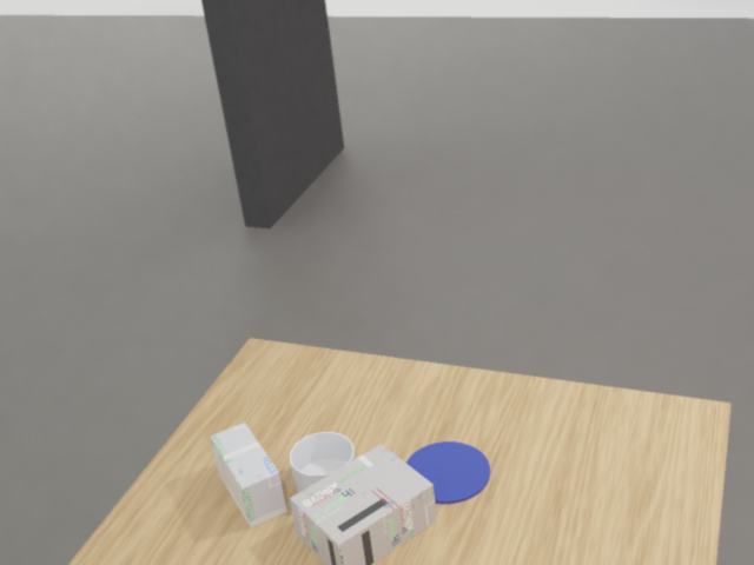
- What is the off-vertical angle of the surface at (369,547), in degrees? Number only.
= 0
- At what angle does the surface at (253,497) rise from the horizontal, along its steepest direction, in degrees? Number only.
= 90
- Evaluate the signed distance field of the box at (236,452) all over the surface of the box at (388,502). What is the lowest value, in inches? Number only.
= 1.3
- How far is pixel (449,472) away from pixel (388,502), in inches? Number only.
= 4.3
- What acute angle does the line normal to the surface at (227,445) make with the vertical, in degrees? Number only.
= 0
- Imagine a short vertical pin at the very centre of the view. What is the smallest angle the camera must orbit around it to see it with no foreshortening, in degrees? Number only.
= 31
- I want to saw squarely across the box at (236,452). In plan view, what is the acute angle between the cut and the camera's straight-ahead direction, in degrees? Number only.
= 62
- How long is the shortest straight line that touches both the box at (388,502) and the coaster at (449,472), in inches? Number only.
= 0.3
